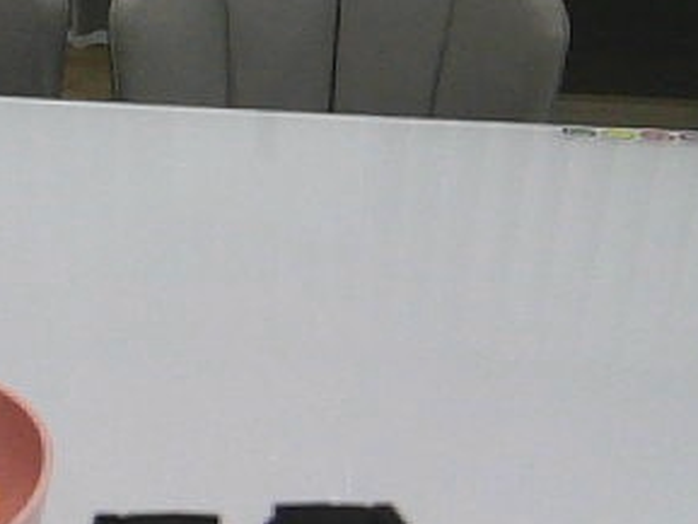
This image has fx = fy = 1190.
Prompt: When you look at this picture and think about how far things are from the camera, which would you say is nearer, the spot at [228, 8] or the spot at [155, 162]?
Response: The spot at [155, 162].

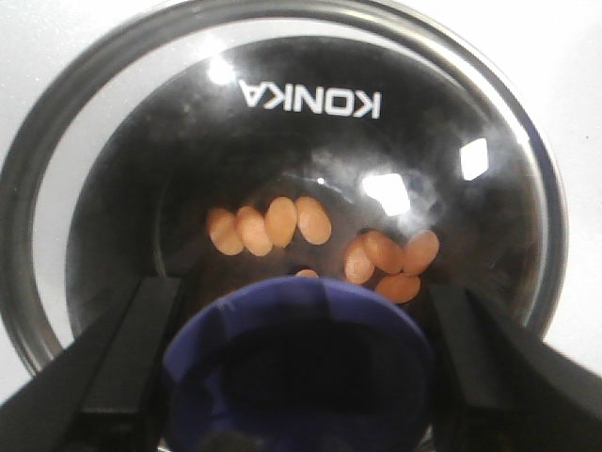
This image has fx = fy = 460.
Prompt: When you look at this picture and think about how far things are from the camera, which would you say is nearer, the spot at [453, 188] or the spot at [456, 422]?
Response: The spot at [456, 422].

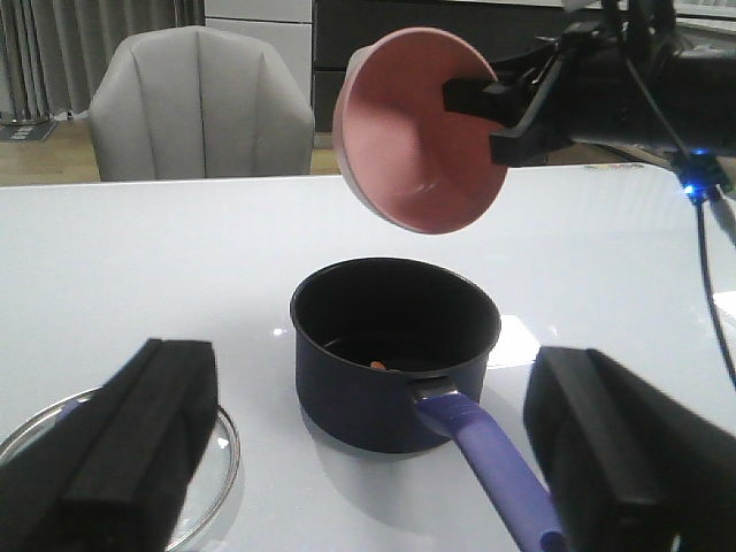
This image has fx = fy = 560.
Prompt: When you look at this picture and think about how far things are from the camera, which would you say is nearer, the spot at [22, 232] or the spot at [109, 301]?
Response: The spot at [109, 301].

